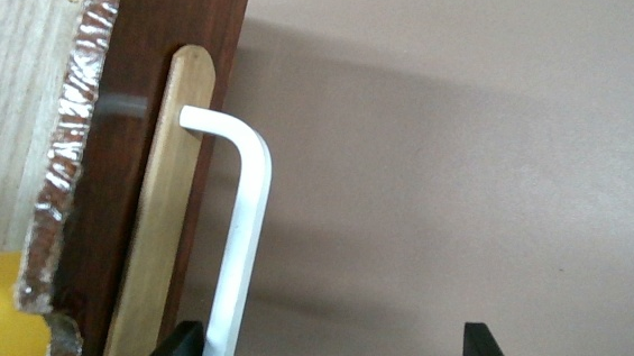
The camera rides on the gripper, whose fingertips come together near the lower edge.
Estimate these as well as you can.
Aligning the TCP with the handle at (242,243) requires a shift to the left.
